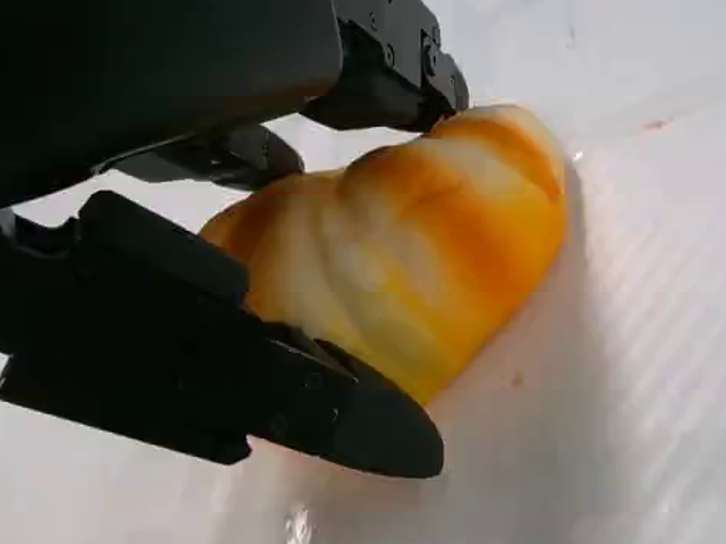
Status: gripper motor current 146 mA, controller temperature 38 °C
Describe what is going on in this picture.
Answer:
Black gripper fingers reach in from the left around a rounded, bread-like item with golden-brown and pale patches. It rests on a shiny white surface that has a few small crumbs or specks on it.
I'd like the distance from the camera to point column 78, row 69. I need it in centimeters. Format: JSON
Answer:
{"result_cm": 5.9}
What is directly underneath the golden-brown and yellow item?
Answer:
A white surface
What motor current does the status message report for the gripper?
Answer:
146 mA
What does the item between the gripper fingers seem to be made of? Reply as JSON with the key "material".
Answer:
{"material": "bread dough, or a soft imitation of it"}
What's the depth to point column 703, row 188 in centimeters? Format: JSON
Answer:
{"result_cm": 13.2}
